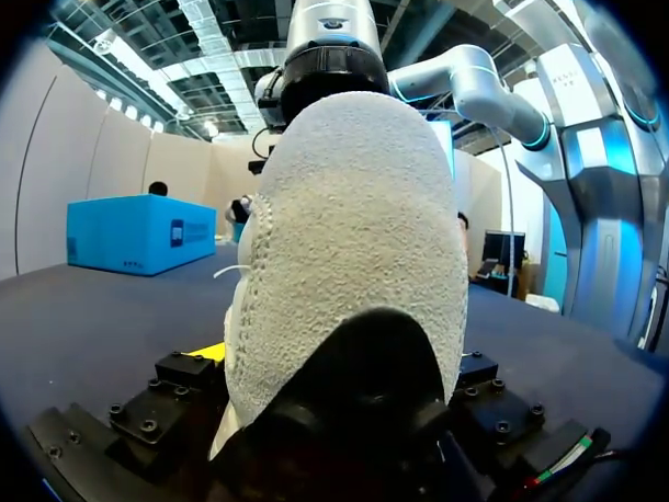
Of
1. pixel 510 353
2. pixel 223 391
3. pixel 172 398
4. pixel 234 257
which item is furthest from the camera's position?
pixel 234 257

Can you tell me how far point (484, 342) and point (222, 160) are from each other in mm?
2793

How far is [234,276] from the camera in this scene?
1.261ft

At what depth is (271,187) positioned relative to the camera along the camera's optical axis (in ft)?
0.224

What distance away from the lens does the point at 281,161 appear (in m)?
0.068

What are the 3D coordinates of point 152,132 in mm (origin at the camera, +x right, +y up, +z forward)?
(-1929, 1292, 1666)

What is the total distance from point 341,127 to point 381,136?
0.013 meters

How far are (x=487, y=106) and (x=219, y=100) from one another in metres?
6.029

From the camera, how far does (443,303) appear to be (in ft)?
0.202

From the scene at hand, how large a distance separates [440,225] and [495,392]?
7.1 centimetres

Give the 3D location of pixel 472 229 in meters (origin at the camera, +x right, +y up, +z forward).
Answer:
(1.532, 0.242, 2.253)

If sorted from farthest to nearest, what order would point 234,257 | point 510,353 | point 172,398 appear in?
point 234,257
point 510,353
point 172,398

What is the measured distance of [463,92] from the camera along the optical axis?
342 millimetres

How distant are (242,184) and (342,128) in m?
2.604

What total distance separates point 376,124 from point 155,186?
2.188 meters

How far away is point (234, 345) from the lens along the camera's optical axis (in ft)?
0.201

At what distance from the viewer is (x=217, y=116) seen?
465.1 centimetres

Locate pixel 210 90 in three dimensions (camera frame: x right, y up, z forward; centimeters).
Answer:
(-290.1, 382.5, 391.8)

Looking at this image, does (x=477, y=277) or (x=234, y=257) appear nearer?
(x=234, y=257)

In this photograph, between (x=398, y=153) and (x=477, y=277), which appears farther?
(x=477, y=277)

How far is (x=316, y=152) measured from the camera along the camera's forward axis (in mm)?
66

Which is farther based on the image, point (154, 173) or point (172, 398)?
point (154, 173)

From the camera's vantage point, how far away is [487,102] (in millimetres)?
325
